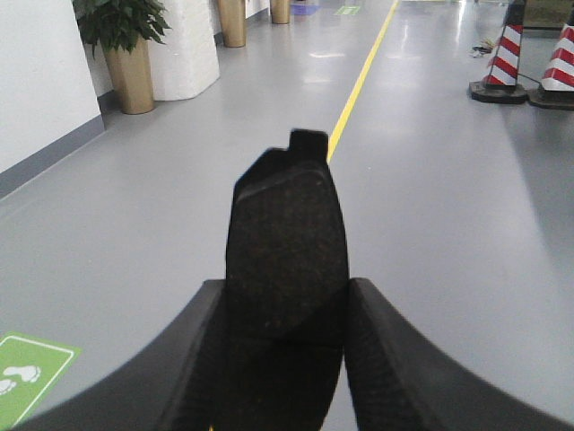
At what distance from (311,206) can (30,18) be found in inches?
105.69

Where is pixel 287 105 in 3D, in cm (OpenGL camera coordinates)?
(1.4, 70.2, -325.3)

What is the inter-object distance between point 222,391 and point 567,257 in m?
1.97

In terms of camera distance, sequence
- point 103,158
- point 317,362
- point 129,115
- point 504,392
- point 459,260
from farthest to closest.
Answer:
point 129,115
point 103,158
point 459,260
point 317,362
point 504,392

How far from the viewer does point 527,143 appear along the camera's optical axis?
2619 mm

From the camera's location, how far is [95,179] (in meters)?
2.37

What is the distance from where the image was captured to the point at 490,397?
73 millimetres

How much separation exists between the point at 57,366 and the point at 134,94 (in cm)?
219.7

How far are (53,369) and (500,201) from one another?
6.321 feet

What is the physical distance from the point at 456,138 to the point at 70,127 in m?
2.31

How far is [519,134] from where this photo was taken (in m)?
2.73

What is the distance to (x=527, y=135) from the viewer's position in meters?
2.72

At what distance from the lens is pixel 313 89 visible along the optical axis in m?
3.56

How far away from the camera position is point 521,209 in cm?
202.6

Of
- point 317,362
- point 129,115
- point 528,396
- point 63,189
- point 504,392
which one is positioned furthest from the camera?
point 129,115

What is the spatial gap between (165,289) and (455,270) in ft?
3.55

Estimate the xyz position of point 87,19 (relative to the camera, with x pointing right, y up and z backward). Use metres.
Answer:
(-1.217, 1.118, -2.745)

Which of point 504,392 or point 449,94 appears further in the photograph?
point 449,94

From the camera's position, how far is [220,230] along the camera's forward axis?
6.307ft

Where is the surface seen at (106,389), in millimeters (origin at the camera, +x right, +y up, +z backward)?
(-31, -32, -76)

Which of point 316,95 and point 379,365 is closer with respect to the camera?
point 379,365

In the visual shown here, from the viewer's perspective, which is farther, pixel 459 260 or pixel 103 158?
pixel 103 158

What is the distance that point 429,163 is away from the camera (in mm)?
2421
